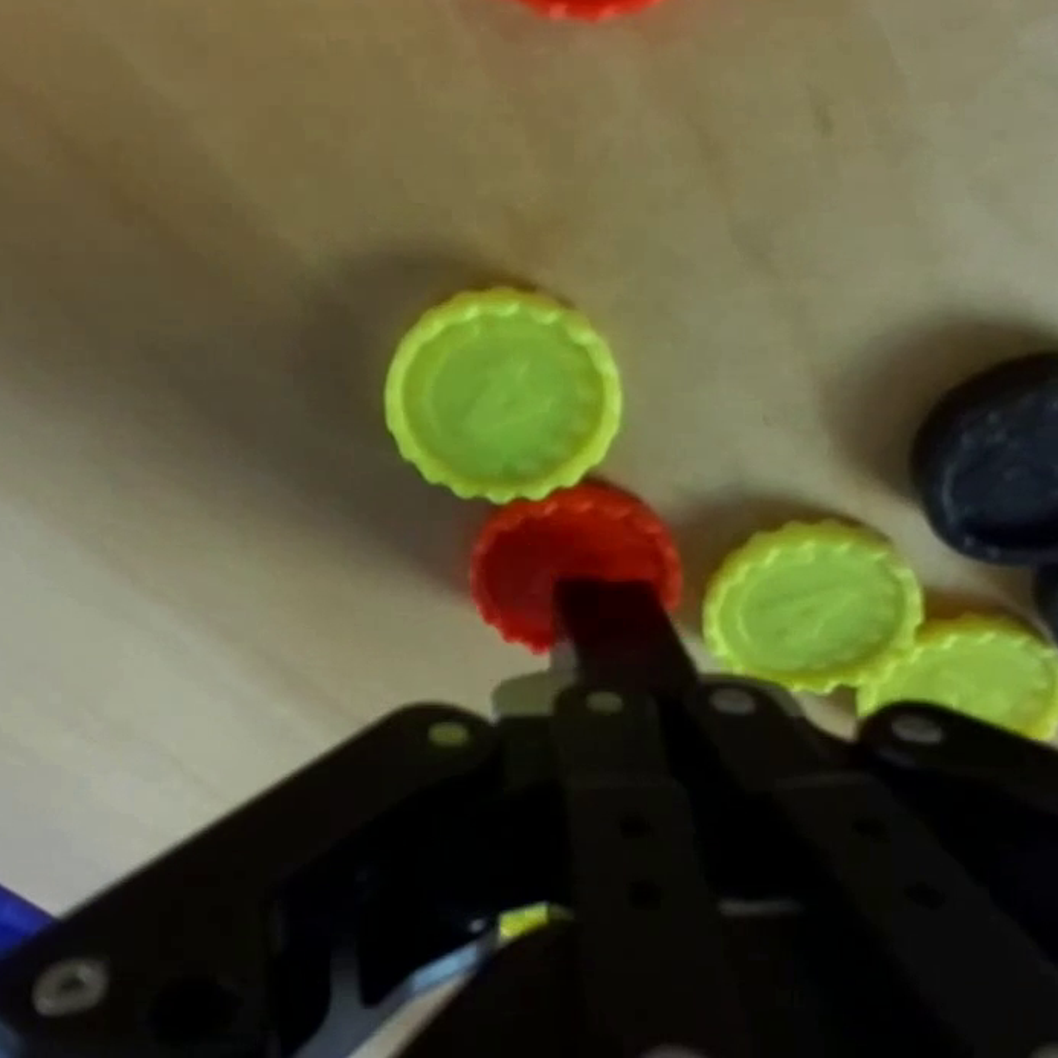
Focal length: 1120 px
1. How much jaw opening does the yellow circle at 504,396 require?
Approximately 1.3 inches
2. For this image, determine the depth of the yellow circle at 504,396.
Approximately 6.0 inches
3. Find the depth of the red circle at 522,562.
Approximately 6.6 inches
